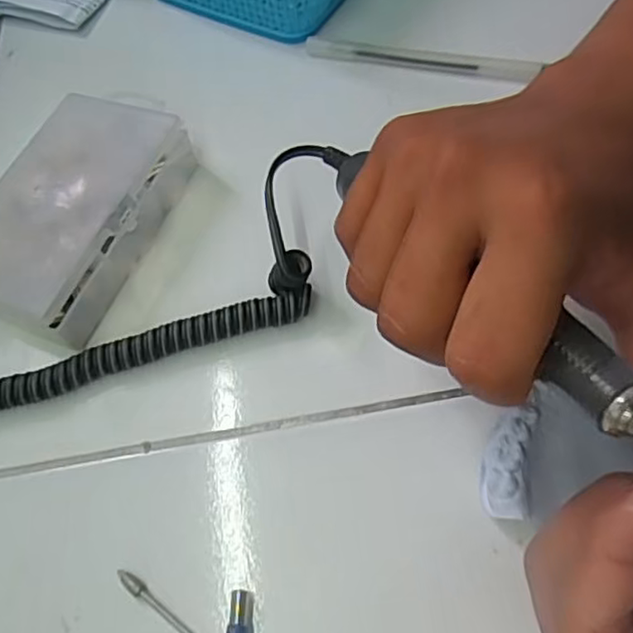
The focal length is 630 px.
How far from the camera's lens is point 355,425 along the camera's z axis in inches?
10.45

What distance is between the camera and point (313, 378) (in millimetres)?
275

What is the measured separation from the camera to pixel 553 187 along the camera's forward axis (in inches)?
6.32

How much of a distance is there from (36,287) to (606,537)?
0.223 m

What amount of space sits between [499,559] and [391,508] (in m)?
0.041

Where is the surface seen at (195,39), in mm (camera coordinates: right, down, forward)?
(-77, -175, 375)

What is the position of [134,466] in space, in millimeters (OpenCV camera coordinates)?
(-74, 59, 267)

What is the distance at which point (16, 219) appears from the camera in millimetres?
280

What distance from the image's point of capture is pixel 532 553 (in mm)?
194

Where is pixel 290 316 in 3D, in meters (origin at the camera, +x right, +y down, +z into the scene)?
(-0.012, -0.001, 0.279)

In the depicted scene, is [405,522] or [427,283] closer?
[427,283]

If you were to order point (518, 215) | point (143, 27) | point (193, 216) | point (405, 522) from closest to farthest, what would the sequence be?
1. point (518, 215)
2. point (405, 522)
3. point (193, 216)
4. point (143, 27)

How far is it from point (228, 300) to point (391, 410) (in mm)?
96

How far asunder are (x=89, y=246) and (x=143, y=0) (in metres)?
0.212

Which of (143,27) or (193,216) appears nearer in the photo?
(193,216)

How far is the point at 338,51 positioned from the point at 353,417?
0.206 m

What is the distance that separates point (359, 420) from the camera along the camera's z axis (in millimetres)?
266

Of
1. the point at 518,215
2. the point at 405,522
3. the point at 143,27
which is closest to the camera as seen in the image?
the point at 518,215

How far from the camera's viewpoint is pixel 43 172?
11.28 inches

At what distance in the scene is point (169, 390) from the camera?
0.277m

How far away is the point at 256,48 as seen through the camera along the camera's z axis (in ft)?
1.183

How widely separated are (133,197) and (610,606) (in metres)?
0.227
